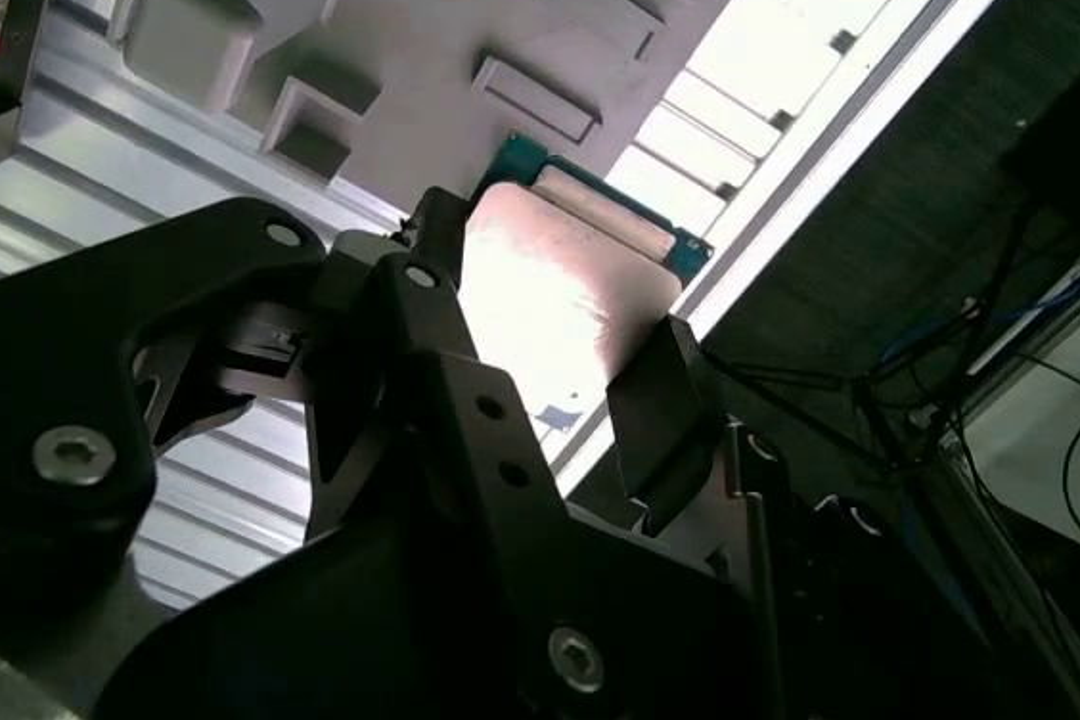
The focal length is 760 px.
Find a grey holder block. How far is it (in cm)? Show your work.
Position in the image: (525, 98)
Endpoints: (482, 71), (586, 135)
Size in pixels = sqrt((586 - 482)^2 + (135 - 71)^2) = 122 px
True size ≈ 5.3 cm
Depth = focal length * true size / size in pixels = 760 * 5.3 / 122 = 33.0 cm
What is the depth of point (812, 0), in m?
0.312
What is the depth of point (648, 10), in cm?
30.8
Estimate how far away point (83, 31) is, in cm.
33.8
